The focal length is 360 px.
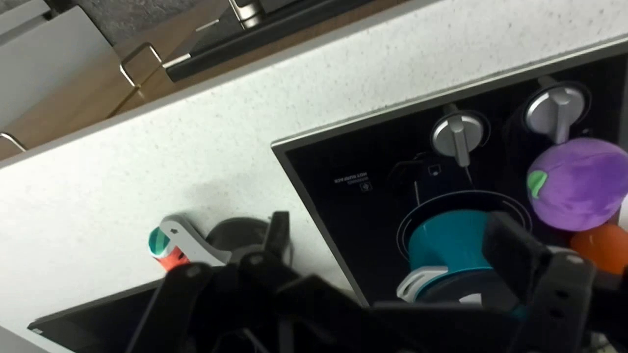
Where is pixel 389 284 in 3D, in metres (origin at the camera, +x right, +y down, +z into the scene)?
(0.100, 0.145, 0.486)

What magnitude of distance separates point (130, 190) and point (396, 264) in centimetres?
32.7

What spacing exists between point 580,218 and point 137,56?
2.280 ft

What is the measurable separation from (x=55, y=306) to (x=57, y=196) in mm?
294

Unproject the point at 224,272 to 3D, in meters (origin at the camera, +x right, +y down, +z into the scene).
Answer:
(-0.029, 0.031, 0.116)

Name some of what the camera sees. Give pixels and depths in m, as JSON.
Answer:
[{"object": "blue pot", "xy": [446, 239], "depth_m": 0.337}, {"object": "orange cup", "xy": [601, 250], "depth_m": 0.344}]

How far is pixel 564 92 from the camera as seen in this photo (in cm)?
27.4

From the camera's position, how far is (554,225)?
1.002 feet

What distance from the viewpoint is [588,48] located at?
254mm

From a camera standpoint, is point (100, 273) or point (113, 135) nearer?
point (113, 135)

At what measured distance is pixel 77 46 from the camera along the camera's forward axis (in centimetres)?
112.8

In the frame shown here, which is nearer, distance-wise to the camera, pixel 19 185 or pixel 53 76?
pixel 19 185

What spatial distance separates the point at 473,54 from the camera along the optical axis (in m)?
0.267

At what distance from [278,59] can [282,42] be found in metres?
0.133

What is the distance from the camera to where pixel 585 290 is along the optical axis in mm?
91

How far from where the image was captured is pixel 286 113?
1.043 ft

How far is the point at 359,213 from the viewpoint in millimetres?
397
